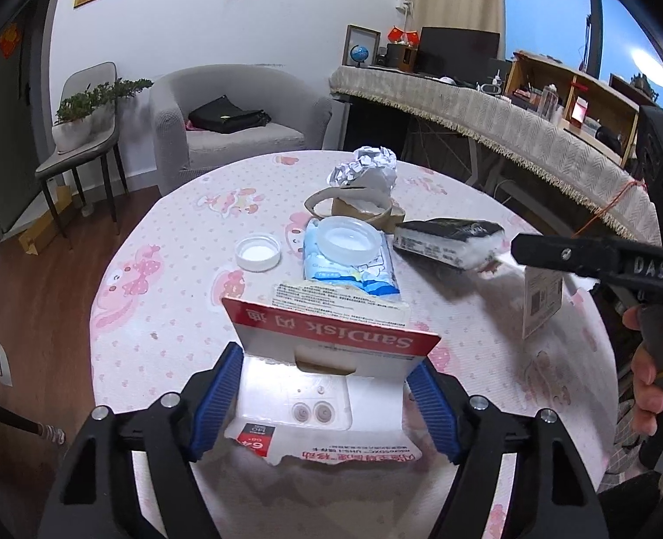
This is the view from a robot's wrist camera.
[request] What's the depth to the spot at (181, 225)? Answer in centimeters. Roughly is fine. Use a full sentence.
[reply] From the viewpoint of this photo, the spot at (181, 225) is 19 cm away.
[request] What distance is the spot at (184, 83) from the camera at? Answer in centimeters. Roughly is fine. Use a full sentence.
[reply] The z-distance from the camera to the spot at (184, 83) is 91 cm.
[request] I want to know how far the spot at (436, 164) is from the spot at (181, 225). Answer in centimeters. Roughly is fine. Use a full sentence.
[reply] The spot at (436, 164) and the spot at (181, 225) are 158 cm apart.
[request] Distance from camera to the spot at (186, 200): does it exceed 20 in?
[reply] No
